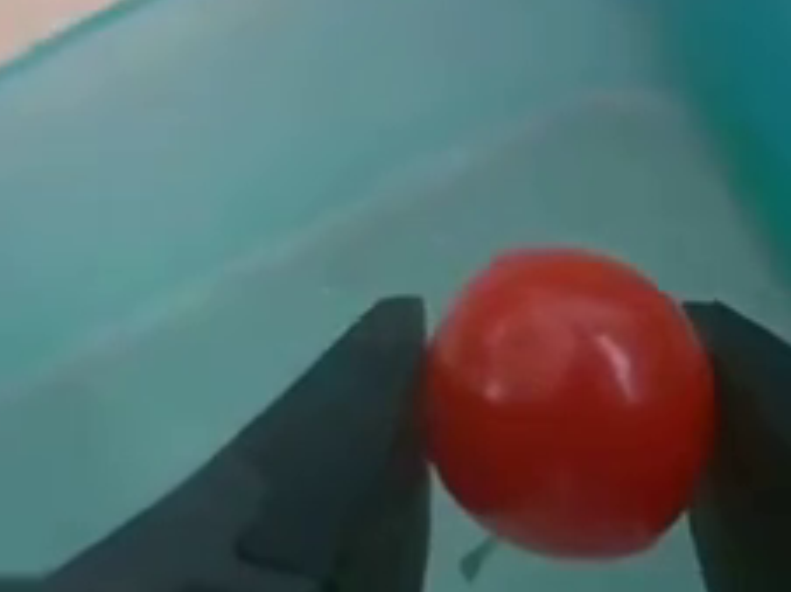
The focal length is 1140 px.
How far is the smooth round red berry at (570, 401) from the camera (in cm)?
9.3
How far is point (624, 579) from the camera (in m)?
0.151
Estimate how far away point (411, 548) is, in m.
0.094
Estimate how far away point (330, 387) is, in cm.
8.5
